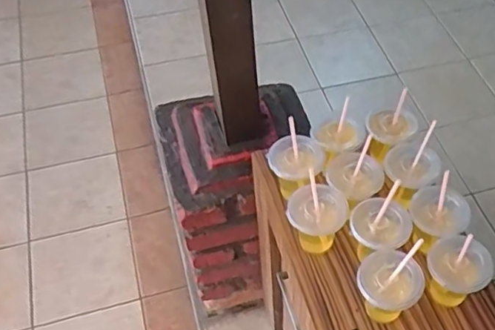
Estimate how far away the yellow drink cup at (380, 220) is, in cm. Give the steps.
Endpoints: (399, 180), (360, 260)
Actual size ≈ 13.4 cm
Size in the image = √((399 − 360)² + (260 − 180)²) = 89 px
Focal length ≈ 560 px
Depth = focal length × actual size ÷ size in the image = 560 × 13.4 ÷ 89 = 84.3 cm
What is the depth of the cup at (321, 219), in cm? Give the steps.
Endpoints: (317, 183), (317, 254)
Actual size ≈ 11.1 cm
Size in the image = 254 − 183 = 71 px
Depth = focal length × actual size ÷ size in the image = 560 × 11.1 ÷ 71 = 87.5 cm
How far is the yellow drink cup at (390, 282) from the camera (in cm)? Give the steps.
Endpoints: (389, 249), (389, 323)
Actual size ≈ 10.5 cm
Size in the image = 323 − 249 = 74 px
Depth = focal length × actual size ÷ size in the image = 560 × 10.5 ÷ 74 = 79.5 cm
